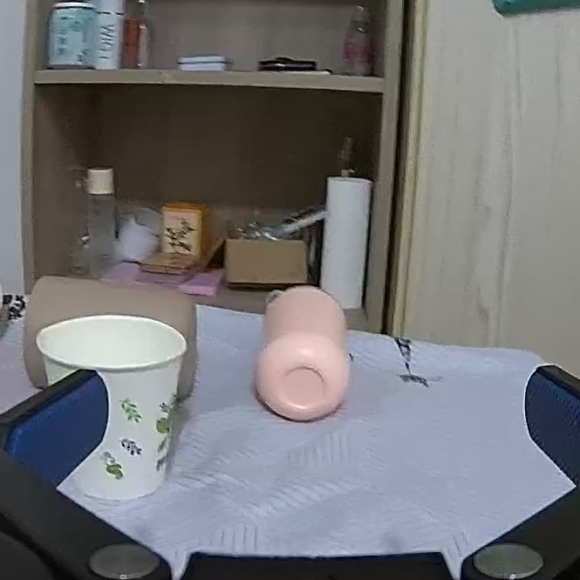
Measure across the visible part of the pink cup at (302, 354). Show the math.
True span ≈ 5.6 cm
Edges: (257, 354), (349, 354)
Span in the image = 349 - 257 = 92 px
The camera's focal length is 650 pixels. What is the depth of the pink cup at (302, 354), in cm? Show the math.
Distance = focal length * true span / span in the image = 650 * 5.6 / 92 = 39.6 cm
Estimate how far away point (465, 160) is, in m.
0.72
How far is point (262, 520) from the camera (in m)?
0.28
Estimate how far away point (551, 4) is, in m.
0.68
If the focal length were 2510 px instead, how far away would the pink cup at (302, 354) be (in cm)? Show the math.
Distance = focal length * true span / span in the image = 2510 * 5.6 / 92 = 152.8 cm
